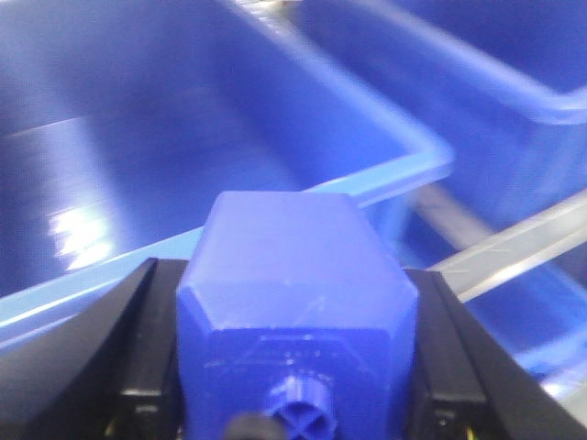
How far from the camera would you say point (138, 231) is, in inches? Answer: Approximately 18.9 inches.
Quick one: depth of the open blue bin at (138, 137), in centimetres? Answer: The open blue bin at (138, 137) sits about 60.6 centimetres away.
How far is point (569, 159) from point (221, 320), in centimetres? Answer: It's about 46.5 centimetres.
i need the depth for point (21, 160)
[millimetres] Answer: Looks like 566 millimetres.
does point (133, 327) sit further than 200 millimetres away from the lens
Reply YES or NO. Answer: NO
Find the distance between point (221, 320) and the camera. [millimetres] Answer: Somewhere near 71 millimetres.
